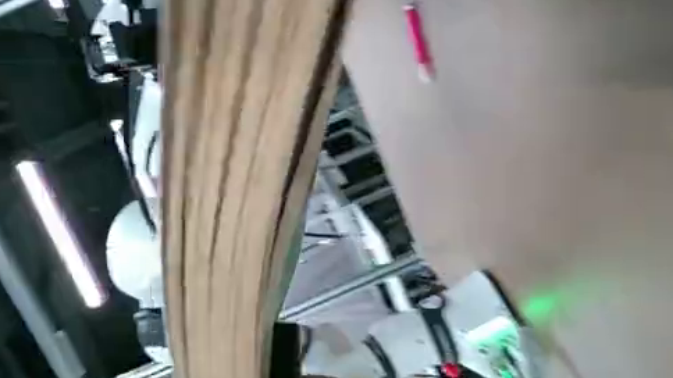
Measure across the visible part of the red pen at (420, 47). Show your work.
Real size ≈ 13.0 cm
Endpoints: (410, 3), (429, 81)
Size in pixels = √((429 - 410)² + (81 - 3)²) = 80 px
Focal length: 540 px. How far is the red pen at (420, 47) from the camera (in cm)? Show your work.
Depth = focal length · real size / size in pixels = 540 · 13.0 / 80 = 87.8 cm
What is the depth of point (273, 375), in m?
0.119
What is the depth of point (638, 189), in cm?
45.0
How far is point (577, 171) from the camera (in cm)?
53.5
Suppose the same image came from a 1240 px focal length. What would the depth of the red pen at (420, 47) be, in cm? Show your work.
Depth = focal length · real size / size in pixels = 1240 · 13.0 / 80 = 201.5 cm
